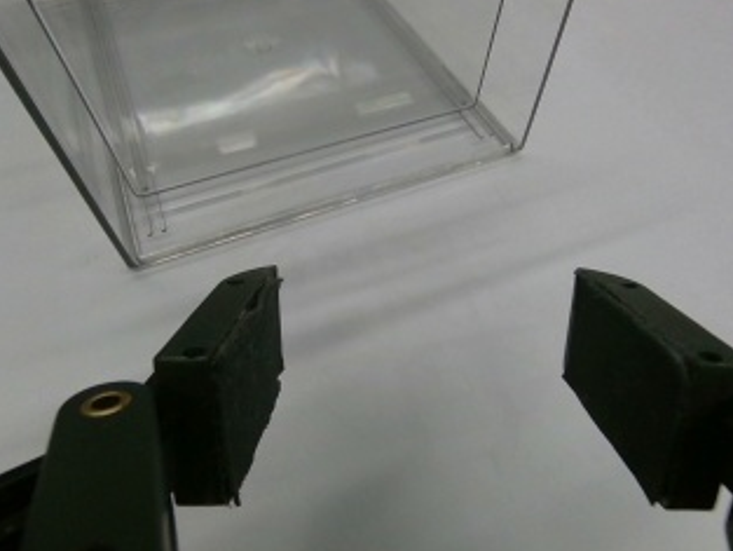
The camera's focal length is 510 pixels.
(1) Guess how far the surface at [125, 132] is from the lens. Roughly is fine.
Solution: About 21 centimetres.
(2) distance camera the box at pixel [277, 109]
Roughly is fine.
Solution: That's 22 centimetres.
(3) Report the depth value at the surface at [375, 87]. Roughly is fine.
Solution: 23 centimetres or so.
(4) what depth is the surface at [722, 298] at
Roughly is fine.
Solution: Roughly 17 centimetres from the viewpoint.
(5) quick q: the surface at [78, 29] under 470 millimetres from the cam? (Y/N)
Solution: Y
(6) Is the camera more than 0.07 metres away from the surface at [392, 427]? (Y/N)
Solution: Y
